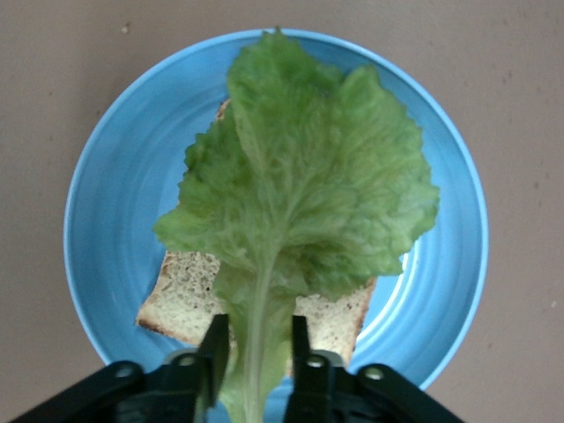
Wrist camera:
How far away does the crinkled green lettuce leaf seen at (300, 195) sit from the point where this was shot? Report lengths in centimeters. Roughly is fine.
13
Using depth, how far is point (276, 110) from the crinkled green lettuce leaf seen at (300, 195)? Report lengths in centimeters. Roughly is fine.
3
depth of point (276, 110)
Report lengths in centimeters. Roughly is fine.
13
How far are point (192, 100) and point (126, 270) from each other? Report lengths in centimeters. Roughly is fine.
9
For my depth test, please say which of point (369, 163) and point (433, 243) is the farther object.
point (433, 243)
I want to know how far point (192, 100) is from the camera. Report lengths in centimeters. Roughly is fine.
17
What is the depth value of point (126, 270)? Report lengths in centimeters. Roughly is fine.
17
